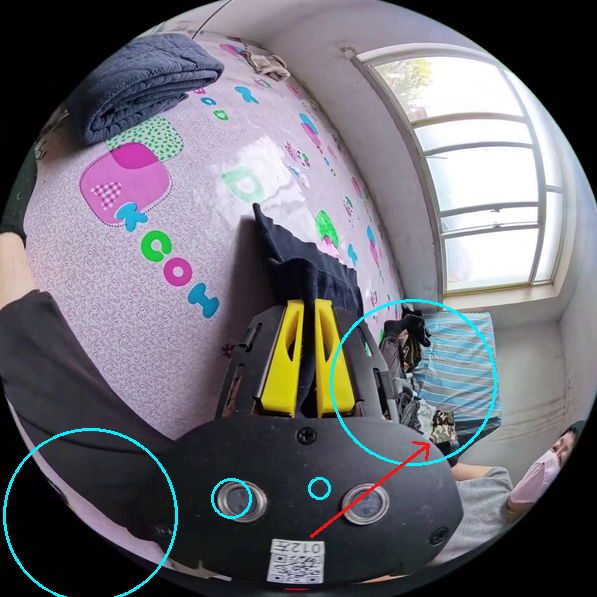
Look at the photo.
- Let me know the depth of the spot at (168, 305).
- 17.6cm
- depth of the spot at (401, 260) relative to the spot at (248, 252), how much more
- 112.1cm
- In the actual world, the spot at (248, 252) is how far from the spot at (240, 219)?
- 5.9cm
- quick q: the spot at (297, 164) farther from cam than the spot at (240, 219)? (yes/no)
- yes
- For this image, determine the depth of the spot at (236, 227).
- 26.3cm
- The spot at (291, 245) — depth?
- 34.4cm
